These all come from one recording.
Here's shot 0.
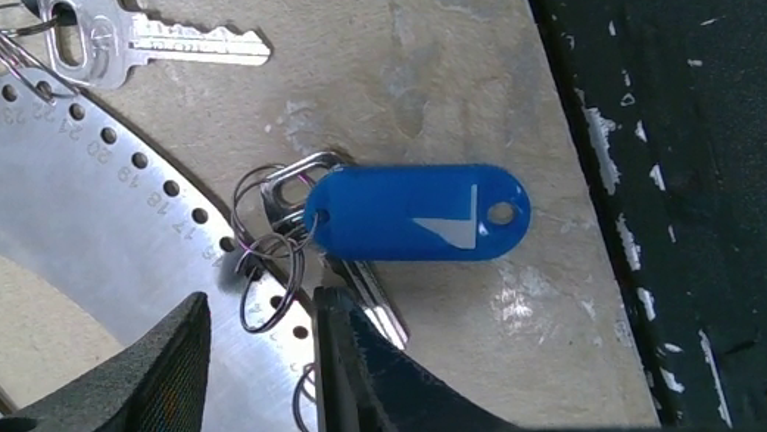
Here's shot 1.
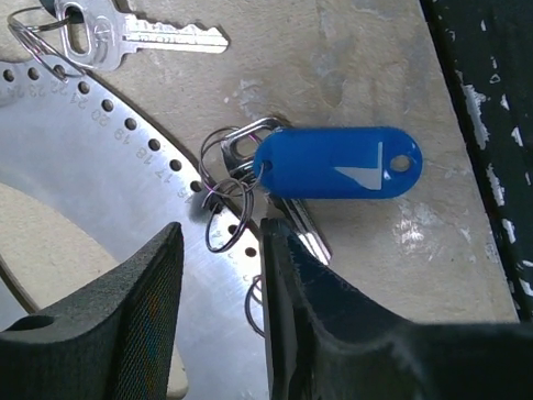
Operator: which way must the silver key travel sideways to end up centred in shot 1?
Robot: Right.
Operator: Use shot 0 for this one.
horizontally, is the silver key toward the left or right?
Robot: Left.
